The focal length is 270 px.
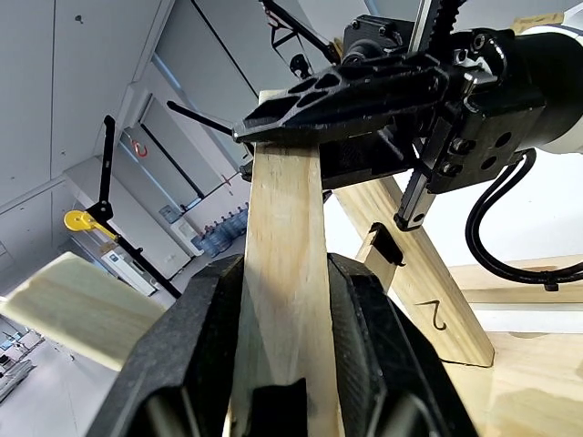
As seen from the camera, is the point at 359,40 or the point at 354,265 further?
the point at 359,40

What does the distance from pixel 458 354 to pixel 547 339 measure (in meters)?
0.066

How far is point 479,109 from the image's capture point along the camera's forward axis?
103mm

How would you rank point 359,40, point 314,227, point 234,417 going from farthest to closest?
point 359,40 → point 314,227 → point 234,417

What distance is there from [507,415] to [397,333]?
213 millimetres

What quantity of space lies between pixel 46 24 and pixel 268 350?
100.47 inches

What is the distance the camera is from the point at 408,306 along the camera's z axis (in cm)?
24.0

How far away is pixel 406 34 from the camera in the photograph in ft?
0.460

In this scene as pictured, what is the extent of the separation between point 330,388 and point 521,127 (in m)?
0.128

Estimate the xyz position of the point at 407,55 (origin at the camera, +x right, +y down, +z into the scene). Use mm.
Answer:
(52, -83, 125)

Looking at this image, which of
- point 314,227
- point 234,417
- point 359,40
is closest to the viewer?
point 234,417

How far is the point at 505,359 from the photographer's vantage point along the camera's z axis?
22.8cm

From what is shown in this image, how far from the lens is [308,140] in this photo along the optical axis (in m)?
0.118

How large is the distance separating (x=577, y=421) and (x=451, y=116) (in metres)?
0.207

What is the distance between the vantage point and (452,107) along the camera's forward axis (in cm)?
11.1

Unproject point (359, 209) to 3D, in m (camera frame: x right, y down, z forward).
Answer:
(0.055, -0.023, 0.224)

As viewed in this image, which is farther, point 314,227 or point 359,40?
point 359,40

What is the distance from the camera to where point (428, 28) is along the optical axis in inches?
4.64

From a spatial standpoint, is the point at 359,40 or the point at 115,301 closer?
the point at 115,301

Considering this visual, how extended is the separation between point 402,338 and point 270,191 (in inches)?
2.88

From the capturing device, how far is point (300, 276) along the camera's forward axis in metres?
0.092

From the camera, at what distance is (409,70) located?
0.118m

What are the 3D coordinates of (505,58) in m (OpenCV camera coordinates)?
(0.085, -0.071, 0.109)
